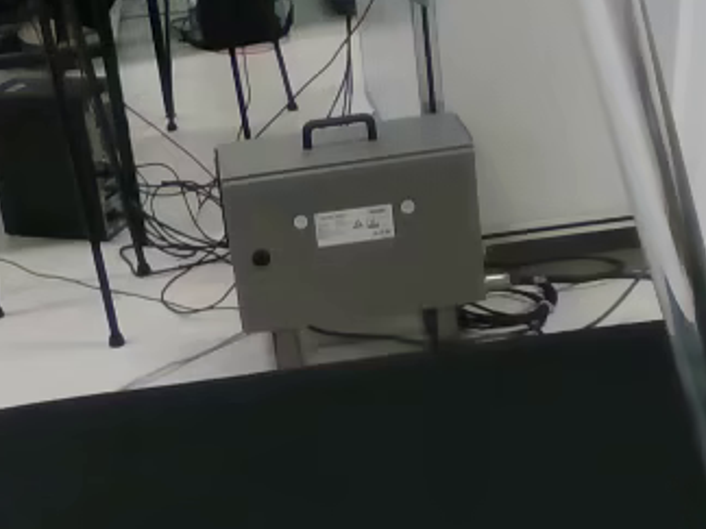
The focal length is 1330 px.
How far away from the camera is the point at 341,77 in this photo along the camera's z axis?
4352 mm

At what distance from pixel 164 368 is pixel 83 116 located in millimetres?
649

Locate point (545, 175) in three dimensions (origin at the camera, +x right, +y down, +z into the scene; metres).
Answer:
(0.378, -0.177, 2.645)

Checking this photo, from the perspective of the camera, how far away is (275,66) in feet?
14.683

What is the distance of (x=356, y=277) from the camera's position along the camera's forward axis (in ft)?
7.733

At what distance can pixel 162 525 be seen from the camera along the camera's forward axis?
73.7cm

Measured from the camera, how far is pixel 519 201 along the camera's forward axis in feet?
8.748

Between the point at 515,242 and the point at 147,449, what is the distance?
1936 millimetres

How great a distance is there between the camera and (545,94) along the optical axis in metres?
2.569

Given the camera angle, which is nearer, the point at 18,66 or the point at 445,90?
the point at 445,90

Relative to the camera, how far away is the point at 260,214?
7.511 feet

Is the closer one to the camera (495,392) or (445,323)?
(495,392)

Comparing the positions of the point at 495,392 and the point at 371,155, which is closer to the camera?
the point at 495,392

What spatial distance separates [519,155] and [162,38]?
170.2cm

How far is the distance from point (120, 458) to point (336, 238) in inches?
60.20

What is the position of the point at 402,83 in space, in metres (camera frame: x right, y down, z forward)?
(0.103, -0.378, 2.770)

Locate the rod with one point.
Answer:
(663, 229)

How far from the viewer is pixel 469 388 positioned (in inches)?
33.18
